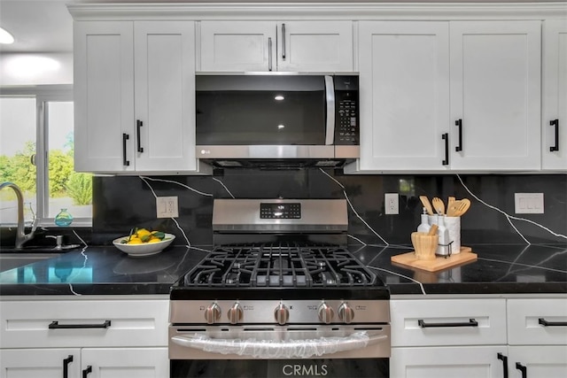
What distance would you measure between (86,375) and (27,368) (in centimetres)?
24

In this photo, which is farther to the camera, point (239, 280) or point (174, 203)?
point (174, 203)

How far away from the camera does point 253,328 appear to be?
100 centimetres

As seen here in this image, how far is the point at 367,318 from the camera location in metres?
1.01

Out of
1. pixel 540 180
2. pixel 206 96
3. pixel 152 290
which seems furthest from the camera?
pixel 540 180

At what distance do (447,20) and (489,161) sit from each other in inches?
29.9

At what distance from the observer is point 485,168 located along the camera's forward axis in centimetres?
143

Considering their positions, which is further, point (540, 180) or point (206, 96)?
point (540, 180)

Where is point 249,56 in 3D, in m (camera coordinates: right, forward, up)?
(-0.18, 1.42, 0.69)

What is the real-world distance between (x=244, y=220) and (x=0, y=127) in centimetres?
182

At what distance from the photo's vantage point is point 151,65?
1416mm

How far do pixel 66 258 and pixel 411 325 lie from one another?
1685 mm

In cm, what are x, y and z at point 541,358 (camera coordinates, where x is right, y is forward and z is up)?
(98, 105, -65)

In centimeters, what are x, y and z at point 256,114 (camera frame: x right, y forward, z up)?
(-13, 134, 36)

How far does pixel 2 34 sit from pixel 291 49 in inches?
69.6

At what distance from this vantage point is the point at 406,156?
143 cm

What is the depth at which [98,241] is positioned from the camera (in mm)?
1712

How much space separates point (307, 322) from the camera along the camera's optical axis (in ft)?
3.29

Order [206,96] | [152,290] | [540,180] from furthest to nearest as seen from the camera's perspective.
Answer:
[540,180], [206,96], [152,290]

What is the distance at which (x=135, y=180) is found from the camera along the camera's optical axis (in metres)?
1.71

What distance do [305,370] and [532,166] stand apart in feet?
4.89

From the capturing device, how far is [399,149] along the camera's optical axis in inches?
56.1

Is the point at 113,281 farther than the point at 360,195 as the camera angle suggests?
No
